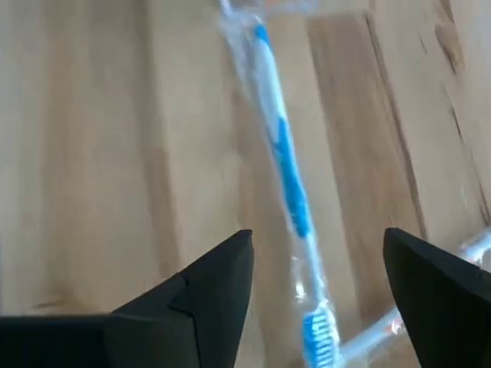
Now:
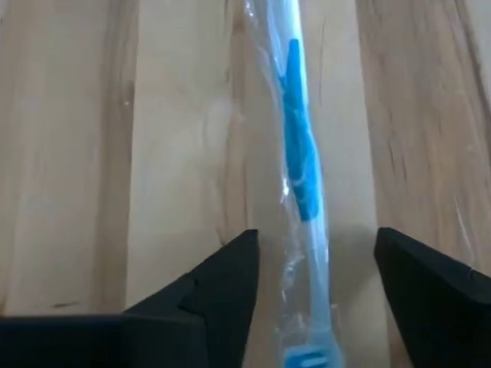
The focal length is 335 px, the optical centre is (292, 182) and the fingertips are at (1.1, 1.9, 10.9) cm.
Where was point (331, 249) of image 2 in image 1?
[320, 255]
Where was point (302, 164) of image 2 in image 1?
[297, 203]
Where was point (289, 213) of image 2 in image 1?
[291, 234]
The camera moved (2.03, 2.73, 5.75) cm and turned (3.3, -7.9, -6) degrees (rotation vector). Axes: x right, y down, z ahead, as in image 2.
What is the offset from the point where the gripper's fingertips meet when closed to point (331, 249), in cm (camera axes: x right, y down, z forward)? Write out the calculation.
Same point in image 1: (320, 255)
Lens distortion: small
With the camera's turn undone = (320, 255) rotated by (-3.3, 7.9, 6) degrees = (359, 282)
Disparity in y = 282 - 249 = 33 px
Pixels from centre = 282 - 182 = 100 px
Depth = (focal length * move down - pixels from centre * move ahead) / disparity = (335 * 2.73 - 100 * 5.75) / 33 = (914.55 - 575) / 33 = 339.55 / 33 = 10.3 cm
Right of the camera = (x - centre x) * depth / focal length = (331 - 292) * 10.3 / 335 = 1.2 cm
Down from the camera = (y - centre y) * depth / focal length = (249 - 182) * 10.3 / 335 = 2.1 cm
From the fingertips = (right, down, depth) - fingertips = (1.2, 2.1, 10.3) - (1.1, 1.9, 10.9) = (0.1, 0.2, -0.6) cm
Would the fingertips close on that exact spot? yes
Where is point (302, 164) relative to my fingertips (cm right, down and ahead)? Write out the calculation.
Same point in image 1: (297, 203)
Lens distortion: small
With the camera's turn undone = (297, 203) rotated by (-3.3, 7.9, 6) degrees = (340, 226)
Disparity in y = 226 - 164 = 62 px
Pixels from centre = 226 - 182 = 44 px
Depth = (focal length * move down - pixels from centre * move ahead) / disparity = (335 * 2.73 - 44 * 5.75) / 62 = (914.55 - 253) / 62 = 661.55 / 62 = 10.7 cm
Right of the camera = (x - centre x) * depth / focal length = (302 - 292) * 10.7 / 335 = 0.3 cm
Down from the camera = (y - centre y) * depth / focal length = (164 - 182) * 10.7 / 335 = -0.6 cm
From the fingertips = (right, down, depth) - fingertips = (0.3, -0.6, 10.7) - (1.1, 1.9, 10.9) = (-0.8, -2.5, -0.2) cm
Would the fingertips close on that exact spot? no
